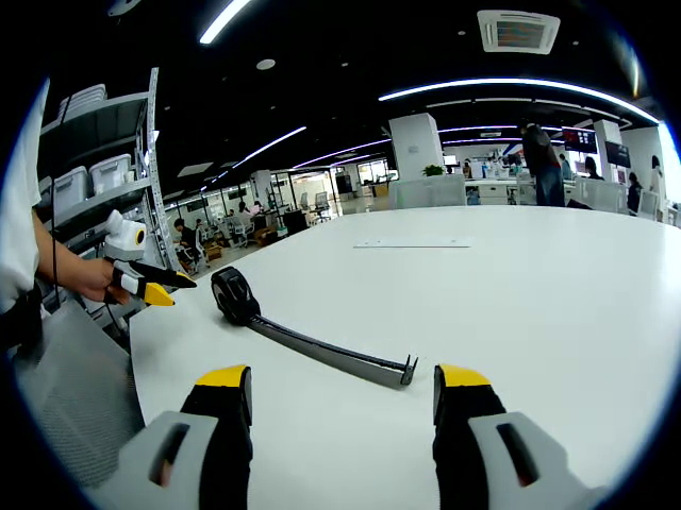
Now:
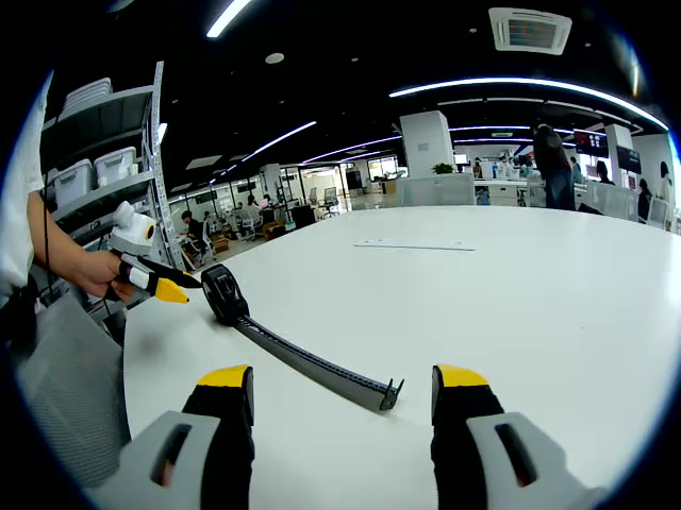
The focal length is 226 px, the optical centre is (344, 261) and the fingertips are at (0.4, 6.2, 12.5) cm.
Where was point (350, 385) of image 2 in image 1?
[368, 367]
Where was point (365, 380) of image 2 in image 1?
[382, 362]
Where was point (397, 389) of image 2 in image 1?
[413, 367]
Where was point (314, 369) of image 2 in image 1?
[332, 357]
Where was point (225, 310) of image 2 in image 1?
[237, 311]
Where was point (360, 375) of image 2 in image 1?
[376, 358]
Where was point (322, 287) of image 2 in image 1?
[329, 286]
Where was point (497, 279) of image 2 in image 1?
[492, 272]
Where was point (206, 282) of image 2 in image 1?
[218, 283]
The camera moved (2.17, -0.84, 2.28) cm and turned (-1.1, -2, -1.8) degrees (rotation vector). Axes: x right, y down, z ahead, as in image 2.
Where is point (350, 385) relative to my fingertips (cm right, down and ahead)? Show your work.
Match in image 1: (368, 367)
Lens distortion: too large to triangulate
Estimated depth ≈ 16.6 cm
Right of the camera ≈ 0.5 cm
Down from the camera ≈ 10.2 cm
From the fingertips = (right, down, depth) − fingertips = (0.5, 10.2, 16.6) − (0.4, 6.2, 12.5) = (0.1, 4.0, 4.1) cm
Would closing now pinch that exact spot? no
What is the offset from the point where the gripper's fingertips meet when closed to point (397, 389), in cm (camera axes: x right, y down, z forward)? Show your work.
Match in image 1: (413, 367)
Lens distortion: too large to triangulate
Estimated depth ≈ 14.6 cm
Right of the camera ≈ 4.0 cm
Down from the camera ≈ 9.6 cm
From the fingertips = (right, down, depth) − fingertips = (4.0, 9.6, 14.6) − (0.4, 6.2, 12.5) = (3.6, 3.4, 2.1) cm
Would closing now pinch that exact spot? no
